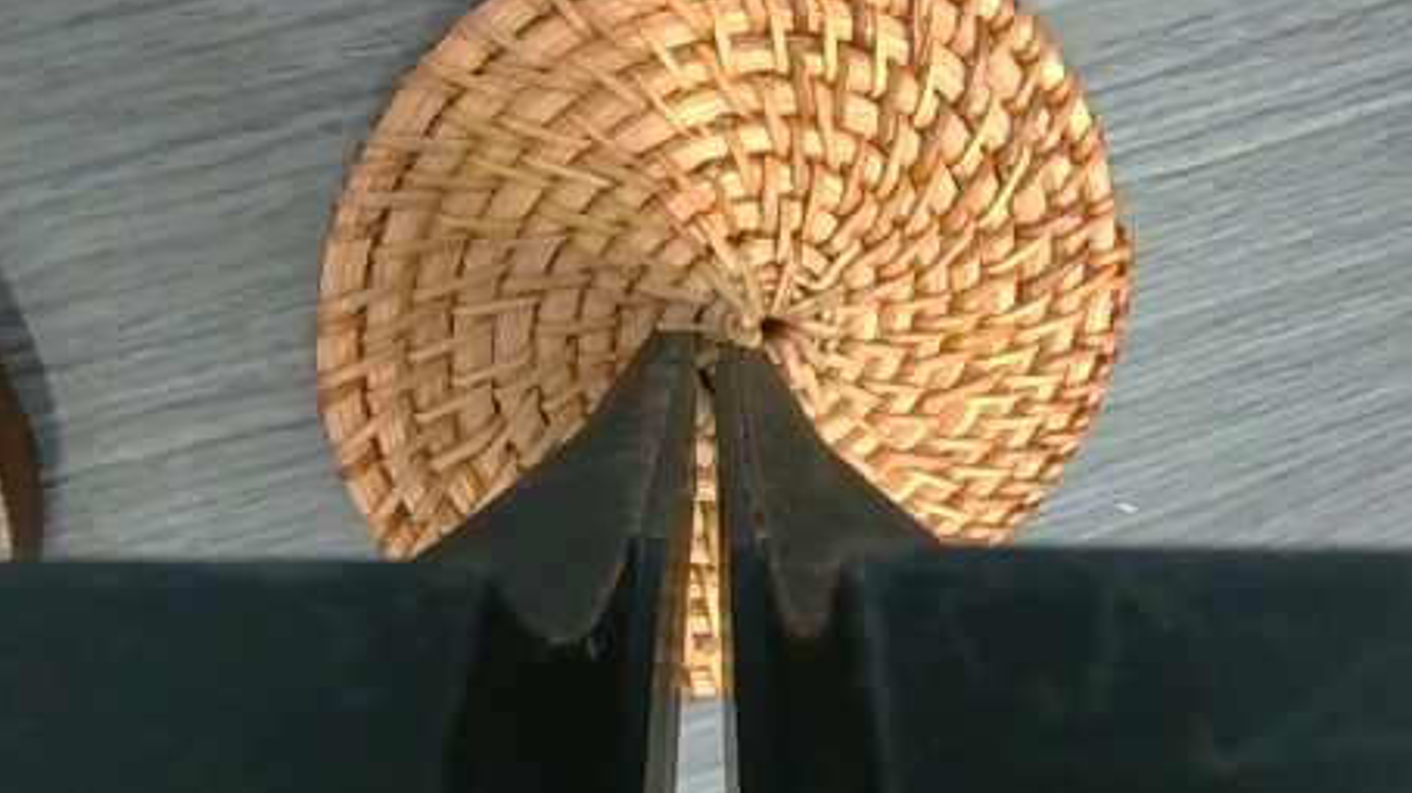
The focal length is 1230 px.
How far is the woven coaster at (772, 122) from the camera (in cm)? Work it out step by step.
True span ≈ 9.8 cm
Opposite edges: (334, 232), (1115, 215)
Span in the image = sqrt((1115 - 334)^2 + (232 - 215)^2) = 781 px
Distance = focal length * true span / span in the image = 1230 * 9.8 / 781 = 15.4 cm
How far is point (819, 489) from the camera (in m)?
0.095
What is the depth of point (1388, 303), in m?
0.190
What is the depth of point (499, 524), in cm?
8.7
